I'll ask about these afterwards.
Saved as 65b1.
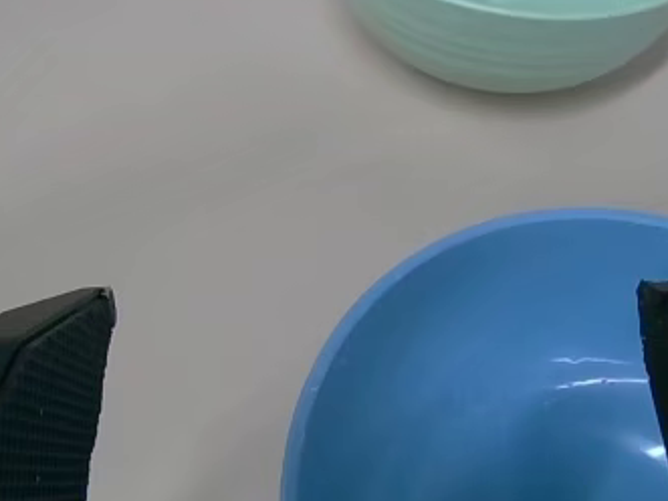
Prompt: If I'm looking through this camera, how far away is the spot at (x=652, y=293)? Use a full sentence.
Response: The camera is separated from the spot at (x=652, y=293) by 10.1 cm.

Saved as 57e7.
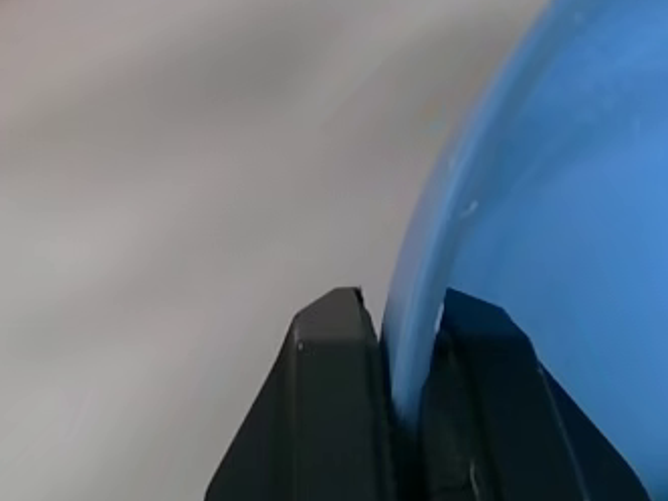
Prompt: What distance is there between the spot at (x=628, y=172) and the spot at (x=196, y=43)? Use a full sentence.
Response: The segment joining the spot at (x=628, y=172) and the spot at (x=196, y=43) has a length of 13.6 cm.

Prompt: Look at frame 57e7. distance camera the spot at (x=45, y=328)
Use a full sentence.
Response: The distance from the camera to the spot at (x=45, y=328) is 19.0 cm.

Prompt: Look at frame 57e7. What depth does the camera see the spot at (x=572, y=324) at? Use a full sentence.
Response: The depth at the spot at (x=572, y=324) is 12.1 cm.

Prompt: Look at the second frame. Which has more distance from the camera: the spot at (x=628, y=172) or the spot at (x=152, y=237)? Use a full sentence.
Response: Depth comparison of the spot at (x=152, y=237) and the spot at (x=628, y=172): the farther is the spot at (x=152, y=237).

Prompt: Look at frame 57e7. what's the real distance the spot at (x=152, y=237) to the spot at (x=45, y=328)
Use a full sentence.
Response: From the spot at (x=152, y=237) to the spot at (x=45, y=328) it is 3.4 cm.

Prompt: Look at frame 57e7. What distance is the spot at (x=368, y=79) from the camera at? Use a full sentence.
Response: The spot at (x=368, y=79) sits 23.1 cm from the camera.

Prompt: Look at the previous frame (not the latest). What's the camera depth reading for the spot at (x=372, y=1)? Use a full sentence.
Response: The z-distance from the camera to the spot at (x=372, y=1) is 23.8 cm.

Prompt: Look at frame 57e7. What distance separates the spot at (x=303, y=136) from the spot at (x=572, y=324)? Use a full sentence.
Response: Between the spot at (x=303, y=136) and the spot at (x=572, y=324), the distance is 11.7 cm.

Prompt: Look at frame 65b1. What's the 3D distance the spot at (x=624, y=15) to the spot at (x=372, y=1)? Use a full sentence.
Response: Between the spot at (x=624, y=15) and the spot at (x=372, y=1), the distance is 7.2 cm.

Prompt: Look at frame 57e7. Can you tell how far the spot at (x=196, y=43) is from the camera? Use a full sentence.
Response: From the lens, the spot at (x=196, y=43) is about 21.9 cm away.

